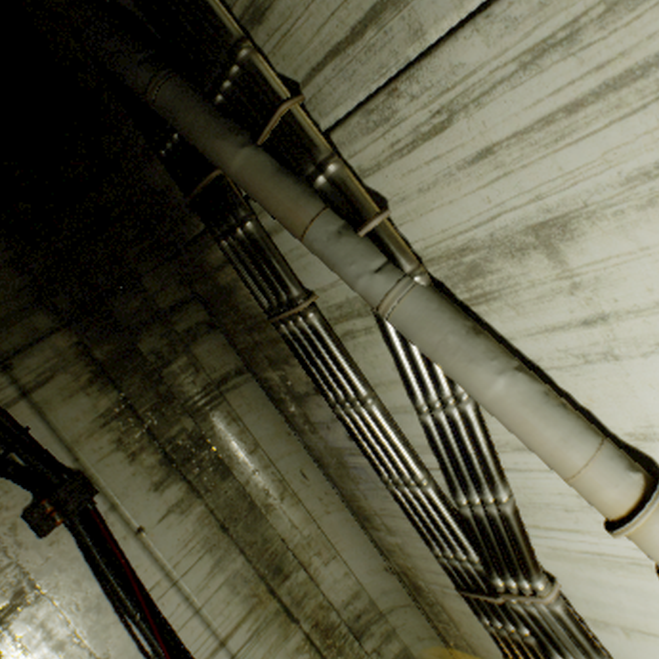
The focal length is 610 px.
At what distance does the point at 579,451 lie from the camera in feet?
7.76

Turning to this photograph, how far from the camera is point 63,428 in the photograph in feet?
14.2

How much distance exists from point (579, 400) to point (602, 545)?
934 mm

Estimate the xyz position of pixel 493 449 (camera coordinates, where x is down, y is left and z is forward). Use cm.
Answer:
(58, -81, 297)

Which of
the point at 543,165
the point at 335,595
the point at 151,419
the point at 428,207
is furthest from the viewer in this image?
the point at 335,595

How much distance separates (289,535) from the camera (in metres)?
5.01

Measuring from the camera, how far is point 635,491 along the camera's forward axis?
231 cm

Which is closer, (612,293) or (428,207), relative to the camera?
(612,293)

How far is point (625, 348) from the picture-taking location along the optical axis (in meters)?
2.20

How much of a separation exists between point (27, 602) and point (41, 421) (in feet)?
3.52

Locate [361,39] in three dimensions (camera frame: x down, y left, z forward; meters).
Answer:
(-1.09, -0.13, 2.20)

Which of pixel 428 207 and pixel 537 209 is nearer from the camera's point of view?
pixel 537 209

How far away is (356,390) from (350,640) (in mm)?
2693

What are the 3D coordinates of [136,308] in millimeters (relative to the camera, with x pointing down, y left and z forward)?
(-177, 1380, 4656)

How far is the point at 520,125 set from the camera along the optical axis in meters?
1.96

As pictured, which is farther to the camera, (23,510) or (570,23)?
(23,510)

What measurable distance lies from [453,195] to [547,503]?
171cm

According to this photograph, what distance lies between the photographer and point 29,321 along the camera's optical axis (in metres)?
4.33

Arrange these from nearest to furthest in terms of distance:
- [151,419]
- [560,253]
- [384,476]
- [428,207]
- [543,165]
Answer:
[543,165] < [560,253] < [428,207] < [384,476] < [151,419]

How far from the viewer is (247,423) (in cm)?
486

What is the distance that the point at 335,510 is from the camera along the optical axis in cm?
496

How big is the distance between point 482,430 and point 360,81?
168 centimetres

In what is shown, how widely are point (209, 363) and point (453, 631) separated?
277cm
